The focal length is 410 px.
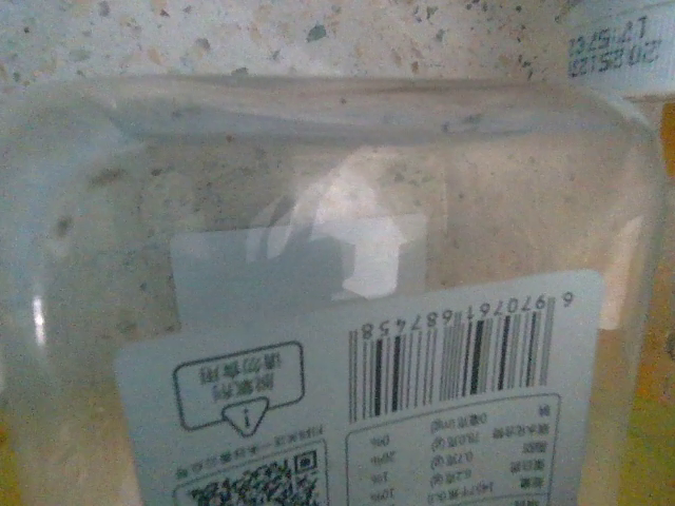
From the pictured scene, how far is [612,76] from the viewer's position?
0.068 metres

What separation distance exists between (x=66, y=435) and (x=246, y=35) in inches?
3.26

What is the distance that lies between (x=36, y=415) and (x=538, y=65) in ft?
0.435

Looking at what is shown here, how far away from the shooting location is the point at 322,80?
90mm

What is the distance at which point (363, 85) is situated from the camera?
0.302ft

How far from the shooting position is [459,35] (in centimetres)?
9.5

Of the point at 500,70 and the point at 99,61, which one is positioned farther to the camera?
the point at 500,70

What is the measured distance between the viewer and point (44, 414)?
7.3 centimetres

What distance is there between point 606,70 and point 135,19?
0.086m

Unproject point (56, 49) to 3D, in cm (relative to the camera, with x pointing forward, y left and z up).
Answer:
(7.6, 5.2, 3.8)

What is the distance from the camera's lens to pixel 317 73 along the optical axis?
3.50 inches

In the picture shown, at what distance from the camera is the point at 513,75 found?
0.101 m

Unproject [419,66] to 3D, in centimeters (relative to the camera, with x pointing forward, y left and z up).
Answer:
(9.4, -1.9, 4.3)

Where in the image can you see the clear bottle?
[316, 211]

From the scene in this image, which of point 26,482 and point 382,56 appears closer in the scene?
point 26,482

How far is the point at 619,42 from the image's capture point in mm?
66
